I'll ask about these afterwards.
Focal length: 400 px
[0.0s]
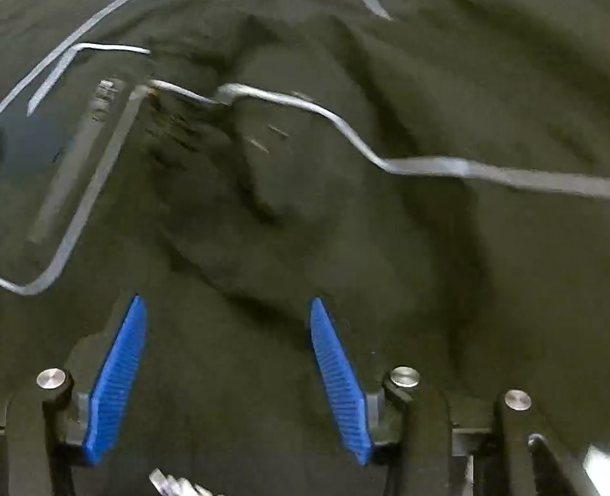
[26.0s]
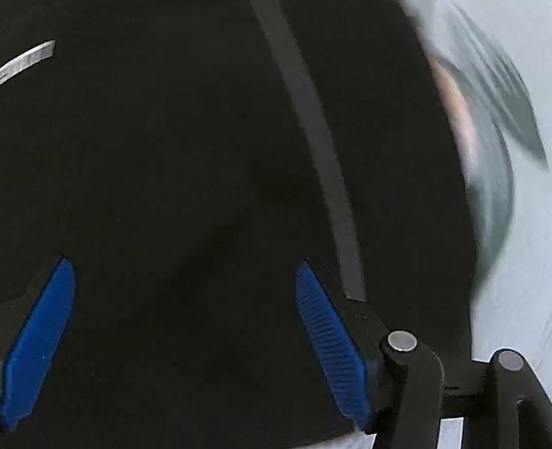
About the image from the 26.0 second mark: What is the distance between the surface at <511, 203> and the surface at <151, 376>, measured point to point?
0.266 m.
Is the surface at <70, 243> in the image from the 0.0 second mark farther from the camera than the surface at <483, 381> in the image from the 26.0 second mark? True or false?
True.
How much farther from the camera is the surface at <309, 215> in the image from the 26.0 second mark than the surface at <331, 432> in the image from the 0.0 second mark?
0.038 m.
